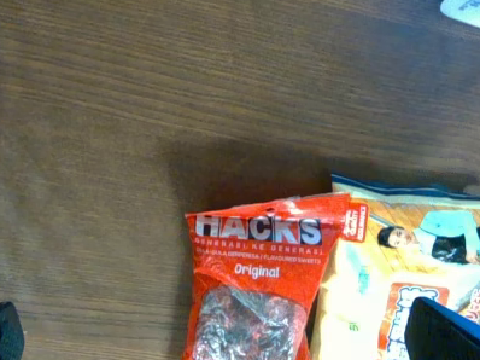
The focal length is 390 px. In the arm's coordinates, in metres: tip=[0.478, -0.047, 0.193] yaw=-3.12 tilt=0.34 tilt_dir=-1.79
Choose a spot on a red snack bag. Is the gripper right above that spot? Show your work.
Red snack bag: pixel (262, 243)
Spot straight below the gripper: (193, 194)
Offset right in the picture ≈ 0.047 m
Offset up in the picture ≈ -0.030 m
Picture right, in the arm's axes = (cos(yaw), sin(yaw)) = (cos(-3.12), sin(-3.12)) = (-1.000, -0.022)
Picture up, in the arm's axes = (-sin(yaw), cos(yaw)) = (0.022, -1.000)
Move = offset right × picture right + offset up × picture up = 0.047 × (-1.000, -0.022) + (-0.030) × (0.022, -1.000) = (-0.048, 0.029) m
Target = tip + move = (0.478, -0.047) + (-0.048, 0.029) = (0.430, -0.018) m
Distance to move = √((-0.048)² + 0.029²) = 0.056 m
Lined up (within 0.02 m)? 0.056 ≥ 0.02, so no
